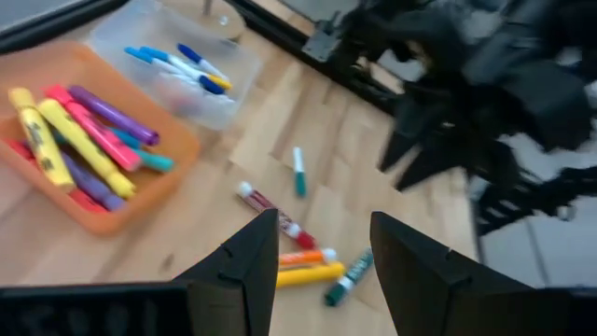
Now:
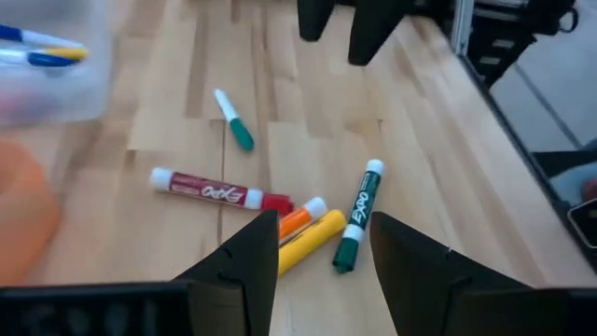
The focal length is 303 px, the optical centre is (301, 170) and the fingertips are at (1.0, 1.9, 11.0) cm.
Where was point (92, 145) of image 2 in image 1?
[211, 147]
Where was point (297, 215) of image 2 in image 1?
[314, 253]
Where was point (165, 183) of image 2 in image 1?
[246, 194]
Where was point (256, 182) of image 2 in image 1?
[298, 219]
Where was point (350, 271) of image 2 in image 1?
[335, 306]
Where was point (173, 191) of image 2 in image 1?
[248, 202]
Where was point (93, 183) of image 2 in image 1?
[204, 172]
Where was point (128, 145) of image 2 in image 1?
[230, 157]
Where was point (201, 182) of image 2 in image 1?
[267, 203]
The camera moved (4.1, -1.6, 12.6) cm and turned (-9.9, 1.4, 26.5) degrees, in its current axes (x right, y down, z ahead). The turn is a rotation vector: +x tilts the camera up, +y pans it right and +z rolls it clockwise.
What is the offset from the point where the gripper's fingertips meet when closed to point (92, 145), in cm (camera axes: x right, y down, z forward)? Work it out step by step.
Same point in image 1: (211, 147)
Lens distortion: small
Without the rotation = (211, 147) rotated by (9.9, -1.4, -26.5) degrees = (189, 141)
Shift in x = 189 - 92 = 97 px
Pixels from centre = 189 - 301 = -112 px
Depth = (focal length * move right - pixels from centre * move ahead) / shift = (303 * 4.1 - (-112) * 12.6) / 97 = (1242.3 - (-1411.2)) / 97 = 2653.5 / 97 = 27.4 cm
Right of the camera ≈ -19.1 cm
Down from the camera ≈ -2.3 cm
Offset = (right, down, depth) - fingertips = (-19.1, -2.3, 27.4) - (1.0, 1.9, 11.0) = (-20.1, -4.2, 16.4) cm
Between the fingers? no
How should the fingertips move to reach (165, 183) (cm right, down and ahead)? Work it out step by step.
Same point in image 1: (246, 194)
Lens distortion: small
Without the rotation = (246, 194) rotated by (9.9, -1.4, -26.5) degrees = (244, 167)
Shift in x = 244 - 165 = 79 px
Pixels from centre = 244 - 301 = -57 px
Depth = (focal length * move right - pixels from centre * move ahead) / shift = (303 * 4.1 - (-57) * 12.6) / 79 = (1242.3 - (-718.2)) / 79 = 1960.5 / 79 = 24.8 cm
Right of the camera = (x - centre x) * depth / focal length = (165 - 301) * 24.8 / 303 = -11.1 cm
Down from the camera = (y - centre y) * depth / focal length = (183 - 170) * 24.8 / 303 = 1.1 cm
Offset = (right, down, depth) - fingertips = (-11.1, 1.1, 24.8) - (1.0, 1.9, 11.0) = (-12.1, -0.8, 13.8) cm
Between the fingers? no
